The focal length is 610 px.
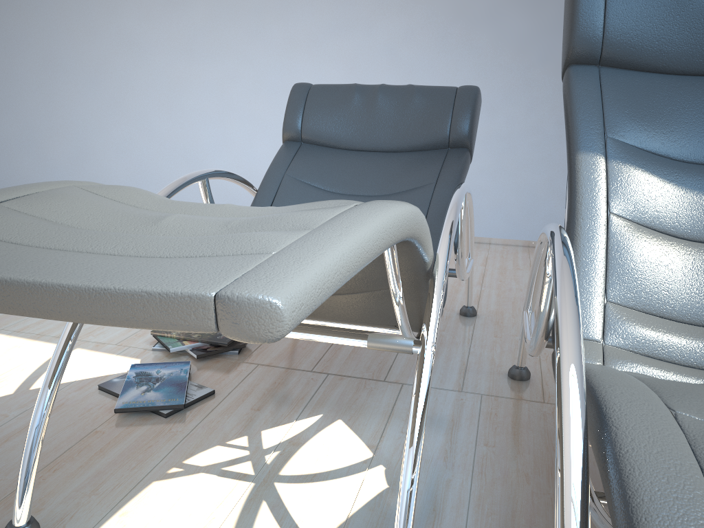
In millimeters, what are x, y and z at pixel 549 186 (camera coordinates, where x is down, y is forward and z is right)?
(-496, 3911, 1268)

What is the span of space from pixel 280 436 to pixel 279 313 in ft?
3.79

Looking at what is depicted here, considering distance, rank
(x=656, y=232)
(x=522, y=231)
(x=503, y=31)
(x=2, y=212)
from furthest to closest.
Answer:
(x=522, y=231) > (x=503, y=31) > (x=656, y=232) > (x=2, y=212)

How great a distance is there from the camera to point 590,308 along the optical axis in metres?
1.24

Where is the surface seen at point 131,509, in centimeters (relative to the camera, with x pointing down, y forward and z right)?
(54, 133, -48)

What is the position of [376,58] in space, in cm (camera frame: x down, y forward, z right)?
(-135, 400, 16)

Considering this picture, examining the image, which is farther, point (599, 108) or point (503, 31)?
point (503, 31)

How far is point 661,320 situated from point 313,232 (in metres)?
0.85

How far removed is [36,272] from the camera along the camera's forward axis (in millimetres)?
649

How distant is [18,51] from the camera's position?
15.3 ft

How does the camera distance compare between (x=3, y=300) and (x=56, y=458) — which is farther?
(x=56, y=458)

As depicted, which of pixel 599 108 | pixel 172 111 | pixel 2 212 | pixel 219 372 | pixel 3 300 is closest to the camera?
pixel 3 300

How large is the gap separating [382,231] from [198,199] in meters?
3.93

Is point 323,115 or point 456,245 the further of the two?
point 323,115

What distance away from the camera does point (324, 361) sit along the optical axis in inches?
83.8

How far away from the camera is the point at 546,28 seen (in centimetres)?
370

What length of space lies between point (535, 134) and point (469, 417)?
2.58 meters

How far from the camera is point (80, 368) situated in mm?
2023

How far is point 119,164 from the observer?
4665 millimetres

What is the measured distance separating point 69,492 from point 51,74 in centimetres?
413

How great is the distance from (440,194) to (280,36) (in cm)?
264

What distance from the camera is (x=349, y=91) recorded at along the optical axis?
7.65ft

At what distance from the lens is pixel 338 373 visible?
2.03 metres
